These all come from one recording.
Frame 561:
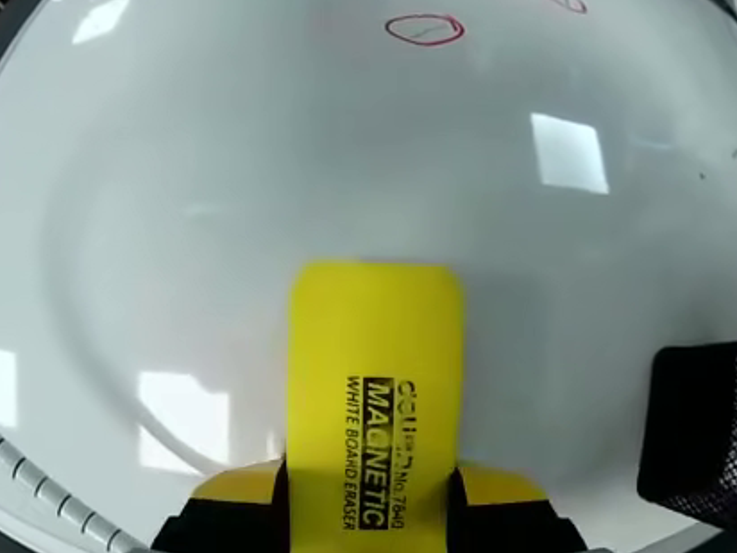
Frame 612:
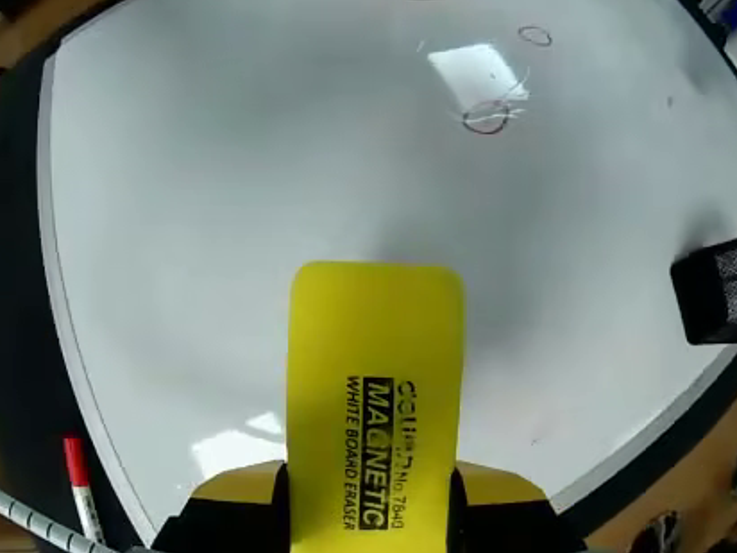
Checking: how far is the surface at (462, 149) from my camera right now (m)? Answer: Approximately 0.240m.
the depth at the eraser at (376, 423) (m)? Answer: Approximately 0.089m.
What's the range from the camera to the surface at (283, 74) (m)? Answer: Approximately 0.246m.
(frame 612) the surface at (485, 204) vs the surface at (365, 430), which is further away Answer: The surface at (485, 204).
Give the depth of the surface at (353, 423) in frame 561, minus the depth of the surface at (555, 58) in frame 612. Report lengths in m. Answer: -0.175m.
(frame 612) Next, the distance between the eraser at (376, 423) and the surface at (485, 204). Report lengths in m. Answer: Approximately 0.183m.
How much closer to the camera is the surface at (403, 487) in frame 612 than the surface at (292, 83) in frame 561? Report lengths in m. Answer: 0.065m.
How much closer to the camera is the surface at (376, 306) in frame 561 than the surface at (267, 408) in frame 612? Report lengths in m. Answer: 0.106m.
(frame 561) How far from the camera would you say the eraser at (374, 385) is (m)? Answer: Approximately 0.093m.
